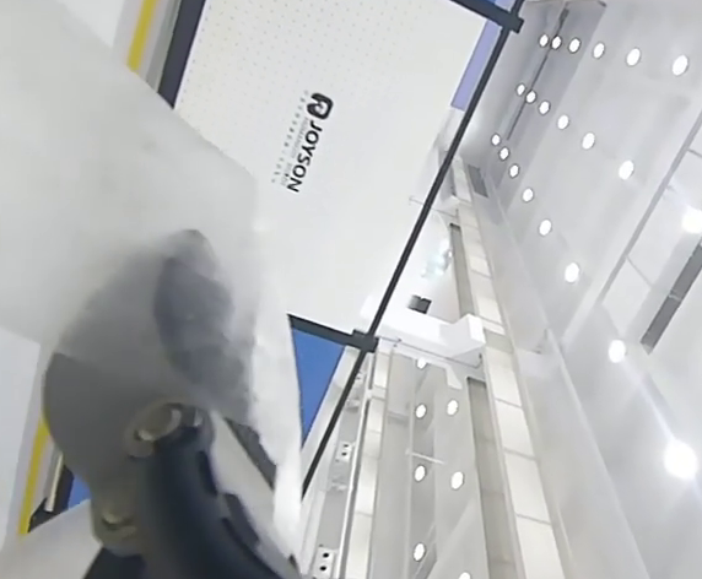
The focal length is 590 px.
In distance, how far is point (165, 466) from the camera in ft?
0.286

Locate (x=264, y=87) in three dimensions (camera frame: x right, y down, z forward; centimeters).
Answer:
(-32.5, -76.3, 230.7)

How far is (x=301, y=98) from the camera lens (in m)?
2.305

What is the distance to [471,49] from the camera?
2141 mm

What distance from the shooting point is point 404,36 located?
2.153 m

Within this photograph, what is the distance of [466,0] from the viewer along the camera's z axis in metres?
2.069

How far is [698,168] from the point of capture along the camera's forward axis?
5681 millimetres

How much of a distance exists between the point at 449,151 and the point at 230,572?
2370 mm

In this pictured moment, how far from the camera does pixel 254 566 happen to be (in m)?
0.081

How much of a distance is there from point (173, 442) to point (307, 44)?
2.325 m

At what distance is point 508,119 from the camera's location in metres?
9.150

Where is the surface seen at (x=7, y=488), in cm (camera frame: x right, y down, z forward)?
(-134.7, 79.0, 274.1)

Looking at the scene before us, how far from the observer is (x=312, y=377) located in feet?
9.313

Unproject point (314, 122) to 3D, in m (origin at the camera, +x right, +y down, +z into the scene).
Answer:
(-0.141, -0.650, 2.338)

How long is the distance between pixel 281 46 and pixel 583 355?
19.730 ft
